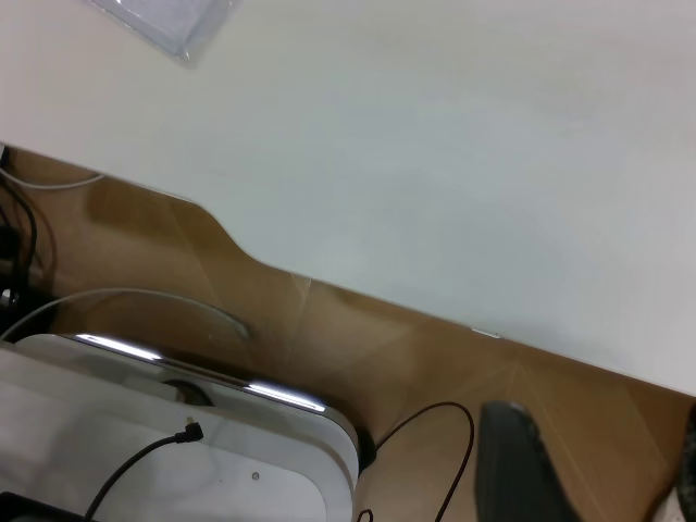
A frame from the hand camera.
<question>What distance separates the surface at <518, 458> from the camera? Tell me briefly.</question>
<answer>The surface at <518, 458> lies at roughly 0.099 m from the camera.</answer>
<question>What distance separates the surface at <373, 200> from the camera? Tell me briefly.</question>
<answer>The surface at <373, 200> lies at roughly 0.417 m from the camera.</answer>
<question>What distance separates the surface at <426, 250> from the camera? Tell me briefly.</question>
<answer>The surface at <426, 250> lies at roughly 0.415 m from the camera.</answer>
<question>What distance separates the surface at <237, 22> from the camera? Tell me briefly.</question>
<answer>The surface at <237, 22> lies at roughly 0.423 m from the camera.</answer>
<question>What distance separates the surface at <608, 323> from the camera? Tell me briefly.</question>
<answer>The surface at <608, 323> lies at roughly 0.409 m from the camera.</answer>
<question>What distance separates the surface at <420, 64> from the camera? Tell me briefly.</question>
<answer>The surface at <420, 64> lies at roughly 0.416 m from the camera.</answer>
